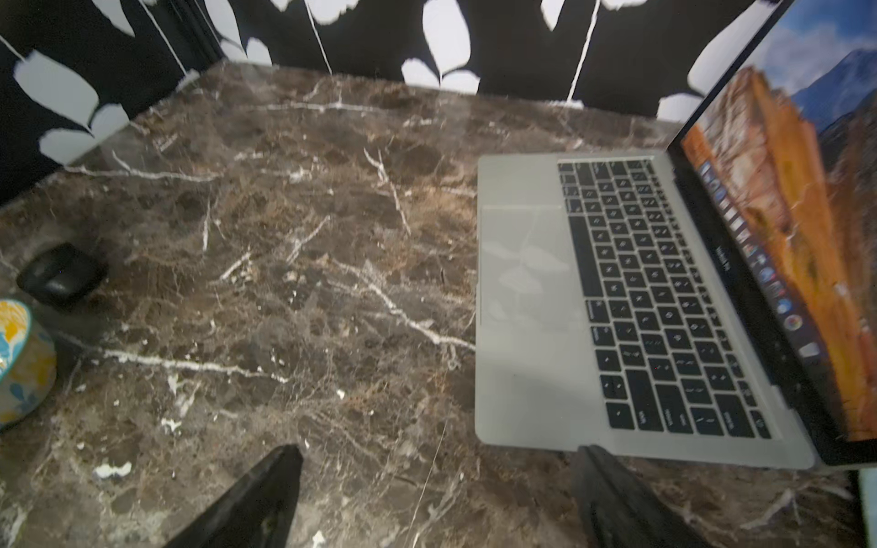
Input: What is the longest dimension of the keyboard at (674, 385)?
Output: Roughly 27.3 centimetres at its longest.
